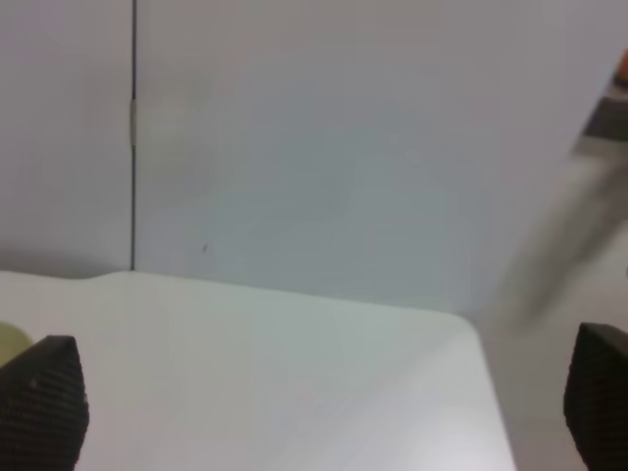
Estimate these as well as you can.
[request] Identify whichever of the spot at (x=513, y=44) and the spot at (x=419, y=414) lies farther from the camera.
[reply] the spot at (x=419, y=414)
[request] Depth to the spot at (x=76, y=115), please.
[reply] about 521 mm
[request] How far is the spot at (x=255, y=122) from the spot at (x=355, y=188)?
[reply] about 119 mm
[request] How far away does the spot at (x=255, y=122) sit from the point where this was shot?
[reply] about 525 mm
